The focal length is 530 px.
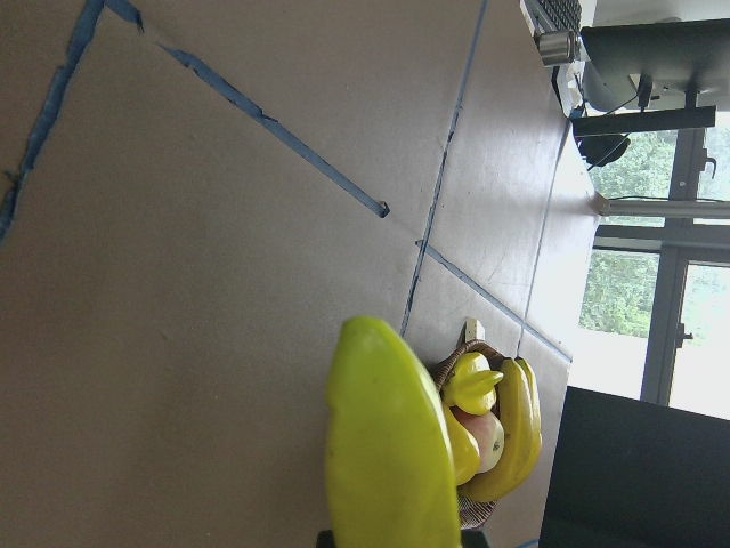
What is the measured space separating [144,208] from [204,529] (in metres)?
0.23

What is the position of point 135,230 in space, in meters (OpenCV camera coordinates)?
(-0.134, -0.027, 0.307)

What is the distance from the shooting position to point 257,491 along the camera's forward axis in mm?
414

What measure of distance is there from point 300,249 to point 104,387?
0.18 metres

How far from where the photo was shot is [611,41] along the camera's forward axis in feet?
3.02

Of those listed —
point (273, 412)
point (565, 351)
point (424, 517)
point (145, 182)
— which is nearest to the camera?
point (424, 517)

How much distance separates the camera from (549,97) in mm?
910

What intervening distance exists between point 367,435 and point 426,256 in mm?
480

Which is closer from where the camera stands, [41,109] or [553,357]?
[41,109]

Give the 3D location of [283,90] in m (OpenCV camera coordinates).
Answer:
(-0.061, -0.138, 0.393)

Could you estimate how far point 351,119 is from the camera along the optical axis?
18.28 inches

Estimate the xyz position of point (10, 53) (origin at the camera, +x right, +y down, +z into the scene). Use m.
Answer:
(-0.166, -0.105, 0.246)

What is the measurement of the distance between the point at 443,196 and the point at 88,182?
417mm

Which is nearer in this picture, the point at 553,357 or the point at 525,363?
the point at 525,363

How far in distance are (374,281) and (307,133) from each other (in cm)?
16.4

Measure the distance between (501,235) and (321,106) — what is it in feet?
1.43

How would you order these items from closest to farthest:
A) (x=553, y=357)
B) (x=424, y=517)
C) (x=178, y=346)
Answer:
(x=424, y=517), (x=178, y=346), (x=553, y=357)

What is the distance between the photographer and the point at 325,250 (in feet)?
1.49

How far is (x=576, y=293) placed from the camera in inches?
47.77

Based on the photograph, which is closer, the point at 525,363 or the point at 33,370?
the point at 33,370

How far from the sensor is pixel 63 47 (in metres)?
0.27

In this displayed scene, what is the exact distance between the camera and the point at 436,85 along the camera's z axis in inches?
22.81

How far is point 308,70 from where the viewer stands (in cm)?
41.3
